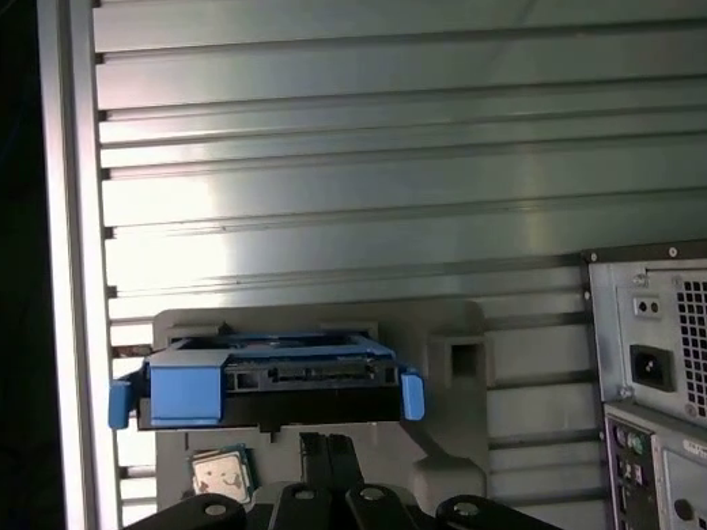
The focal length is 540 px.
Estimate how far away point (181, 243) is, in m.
0.36
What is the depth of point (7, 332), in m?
1.12
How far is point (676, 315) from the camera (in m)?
0.30
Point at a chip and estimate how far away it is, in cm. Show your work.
Pixel: (220, 472)
Edge pixels: (191, 477), (254, 472)
Size in the image = sqrt((254 - 191)**2 + (477 - 472)**2) = 63 px
Real size ~ 3.9 cm
Distance = focal length * real size / size in the image = 540 * 3.9 / 63 = 33.4 cm
